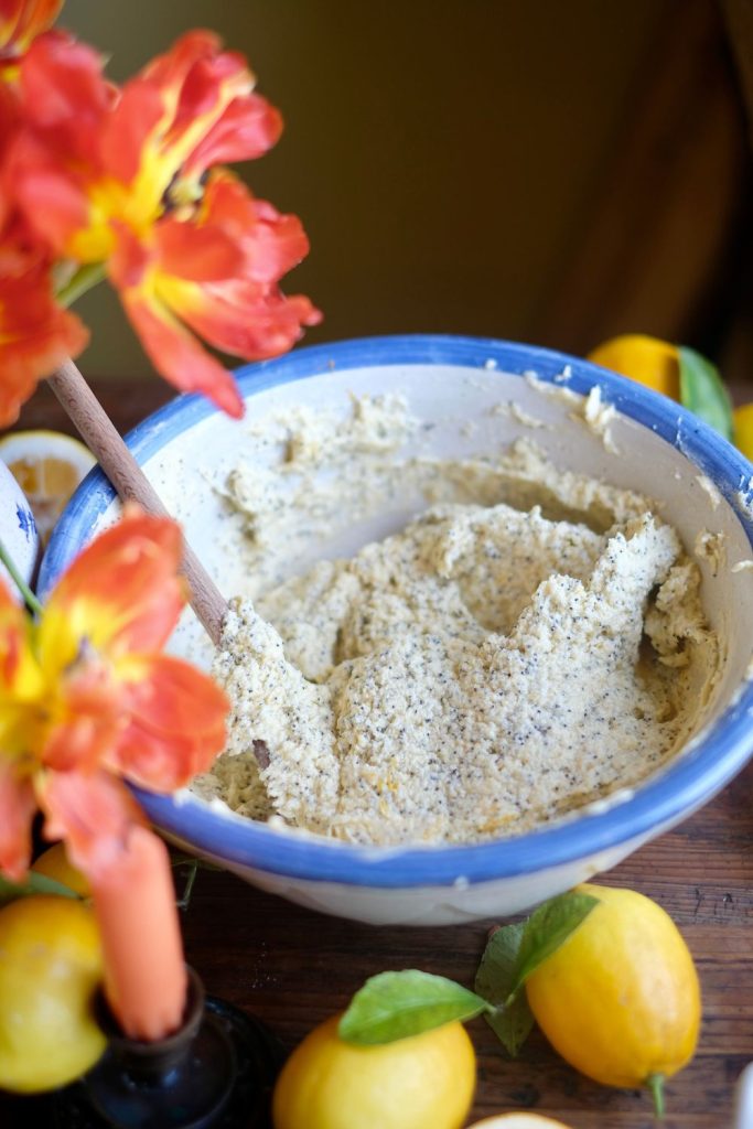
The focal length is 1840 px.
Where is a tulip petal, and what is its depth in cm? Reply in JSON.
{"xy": [120, 590], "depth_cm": 57.1}
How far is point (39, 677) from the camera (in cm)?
56.3
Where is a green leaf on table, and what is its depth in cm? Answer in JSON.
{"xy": [523, 961], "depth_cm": 66.3}
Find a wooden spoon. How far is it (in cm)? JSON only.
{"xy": [133, 484], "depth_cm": 71.6}
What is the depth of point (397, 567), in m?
0.811
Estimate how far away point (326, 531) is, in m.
0.847
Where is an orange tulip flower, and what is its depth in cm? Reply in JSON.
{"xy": [162, 201], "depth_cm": 60.5}
